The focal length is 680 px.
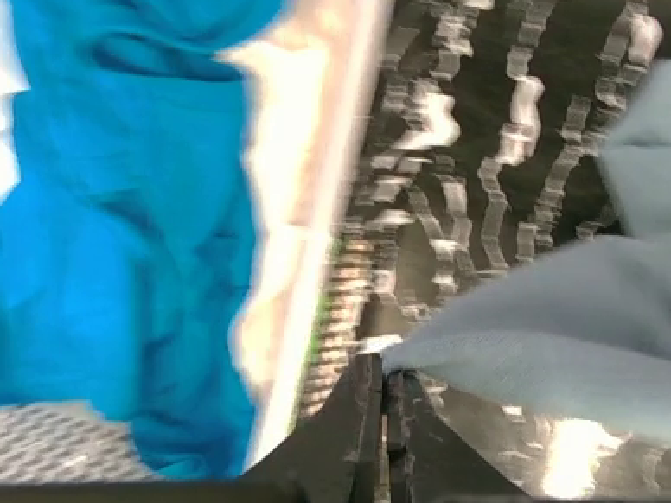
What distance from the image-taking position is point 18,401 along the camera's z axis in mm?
432

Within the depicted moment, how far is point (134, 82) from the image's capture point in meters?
0.34

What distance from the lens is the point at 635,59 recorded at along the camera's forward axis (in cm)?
37.7

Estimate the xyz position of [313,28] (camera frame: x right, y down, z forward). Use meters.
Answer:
(-0.010, -0.112, 0.347)

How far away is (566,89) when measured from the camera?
1.265 ft

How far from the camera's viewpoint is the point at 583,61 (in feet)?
1.26

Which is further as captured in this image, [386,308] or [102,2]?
[386,308]

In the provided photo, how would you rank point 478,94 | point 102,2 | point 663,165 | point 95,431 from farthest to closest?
point 95,431
point 478,94
point 663,165
point 102,2

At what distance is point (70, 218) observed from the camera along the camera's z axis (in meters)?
0.38

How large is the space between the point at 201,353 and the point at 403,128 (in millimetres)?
177

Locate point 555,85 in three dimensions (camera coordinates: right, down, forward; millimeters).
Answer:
(128, -96, 387)

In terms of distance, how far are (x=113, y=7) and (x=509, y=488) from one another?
11.99 inches

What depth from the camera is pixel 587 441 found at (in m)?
0.39

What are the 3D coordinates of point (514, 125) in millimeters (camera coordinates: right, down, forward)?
(105, -74, 392)

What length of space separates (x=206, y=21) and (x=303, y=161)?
0.08 metres

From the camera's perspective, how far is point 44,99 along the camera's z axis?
359mm

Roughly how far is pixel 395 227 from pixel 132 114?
0.16m

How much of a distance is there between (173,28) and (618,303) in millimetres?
248

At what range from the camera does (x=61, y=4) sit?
332 mm

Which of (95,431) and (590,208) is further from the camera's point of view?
(95,431)

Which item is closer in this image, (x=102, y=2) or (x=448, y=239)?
(x=102, y=2)

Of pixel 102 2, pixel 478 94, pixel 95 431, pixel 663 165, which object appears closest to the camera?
pixel 102 2

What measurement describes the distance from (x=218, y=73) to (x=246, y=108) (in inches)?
0.83
